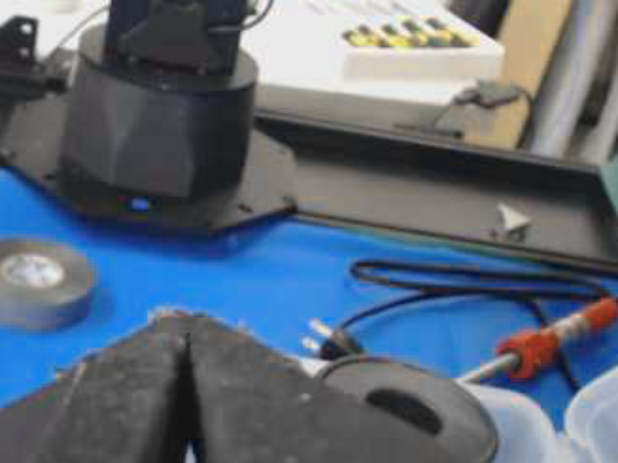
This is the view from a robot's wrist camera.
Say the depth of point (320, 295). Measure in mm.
723 millimeters.
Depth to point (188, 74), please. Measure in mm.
759 millimeters.
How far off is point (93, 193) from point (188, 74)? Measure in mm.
95 millimeters.
